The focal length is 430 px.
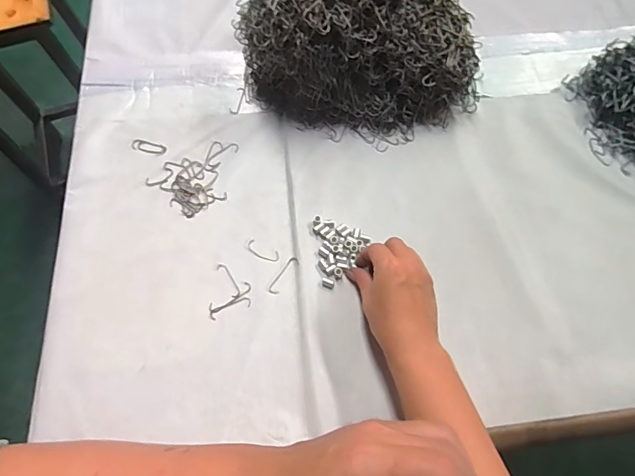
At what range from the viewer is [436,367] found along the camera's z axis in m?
0.35

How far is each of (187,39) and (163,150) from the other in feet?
0.62

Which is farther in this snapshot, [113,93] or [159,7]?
[159,7]

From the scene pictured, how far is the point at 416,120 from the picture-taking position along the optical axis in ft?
1.74

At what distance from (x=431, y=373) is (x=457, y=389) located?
26 millimetres

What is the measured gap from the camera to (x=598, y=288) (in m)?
0.45

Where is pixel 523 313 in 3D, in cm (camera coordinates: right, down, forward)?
(21.1, 7.8, 43.6)

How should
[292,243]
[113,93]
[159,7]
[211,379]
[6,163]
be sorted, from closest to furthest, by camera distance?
[211,379] < [292,243] < [113,93] < [159,7] < [6,163]

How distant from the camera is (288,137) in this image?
1.713 feet

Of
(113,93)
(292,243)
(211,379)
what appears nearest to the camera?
(211,379)

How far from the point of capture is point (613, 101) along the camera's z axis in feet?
1.69

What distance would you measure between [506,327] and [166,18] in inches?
23.94

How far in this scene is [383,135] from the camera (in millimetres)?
526

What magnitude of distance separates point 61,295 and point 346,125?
372 mm

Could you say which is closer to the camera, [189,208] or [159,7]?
[189,208]

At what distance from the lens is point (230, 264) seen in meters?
0.45

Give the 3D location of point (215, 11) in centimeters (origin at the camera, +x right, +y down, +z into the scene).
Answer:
(-14.7, -32.8, 61.7)

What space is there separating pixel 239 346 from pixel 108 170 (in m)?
0.26

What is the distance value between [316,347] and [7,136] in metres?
1.44

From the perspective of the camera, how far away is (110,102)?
54.8 cm

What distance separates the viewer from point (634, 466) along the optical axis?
3.350 ft

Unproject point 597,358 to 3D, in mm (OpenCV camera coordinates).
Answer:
(273, 117, 414)

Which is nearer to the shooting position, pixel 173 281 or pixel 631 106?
pixel 173 281
